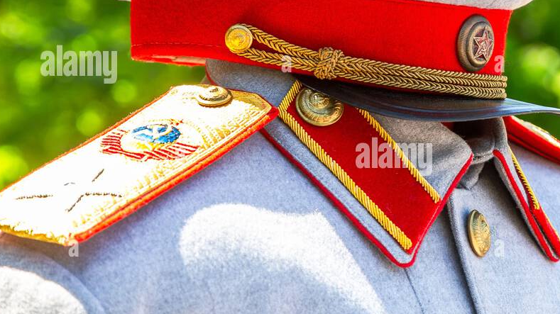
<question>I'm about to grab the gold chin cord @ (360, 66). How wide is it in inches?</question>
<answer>0.5 inches</answer>
